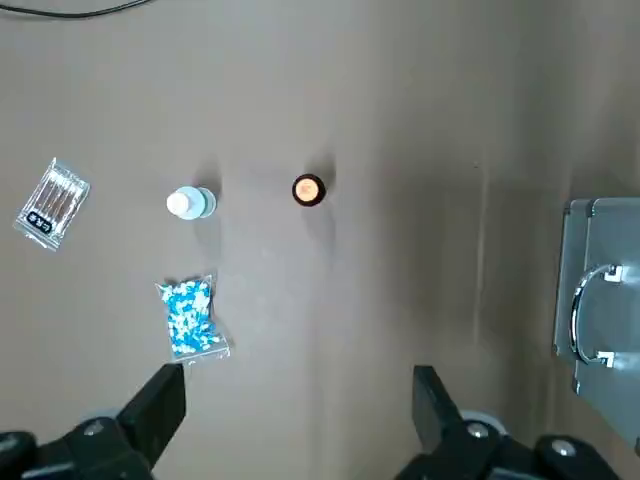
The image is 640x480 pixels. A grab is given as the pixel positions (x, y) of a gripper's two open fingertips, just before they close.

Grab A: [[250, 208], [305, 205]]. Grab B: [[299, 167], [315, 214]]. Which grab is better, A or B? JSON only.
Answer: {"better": "B", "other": "finger_hits_object"}

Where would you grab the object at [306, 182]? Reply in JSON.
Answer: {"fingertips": [[288, 193], [328, 190]]}

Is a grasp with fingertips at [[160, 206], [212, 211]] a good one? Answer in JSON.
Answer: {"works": true}

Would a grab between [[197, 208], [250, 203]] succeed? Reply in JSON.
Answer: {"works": false, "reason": "finger_hits_object"}

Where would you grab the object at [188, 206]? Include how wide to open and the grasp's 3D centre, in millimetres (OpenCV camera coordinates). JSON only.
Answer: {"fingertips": [[182, 174], [189, 231]], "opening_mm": 79, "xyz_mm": [-188, -58, 536]}

